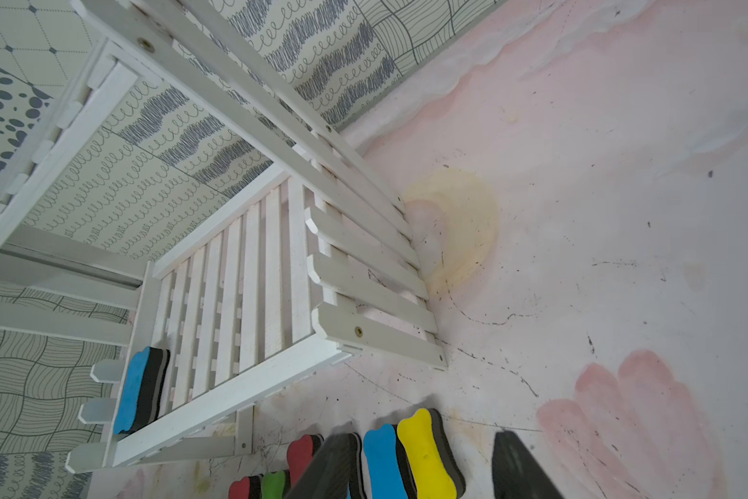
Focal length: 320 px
**Operator check: the yellow eraser located at <439, 482> left or right of TCP?**
right

**wrist cam says up or down from the tool axis for the yellow eraser located at <439, 482>?**
down

**What's the forward offset of the yellow eraser located at <439, 482> from the fingertips along the tool axis? (in m) Roughly is fine. Digits only.**
0.10

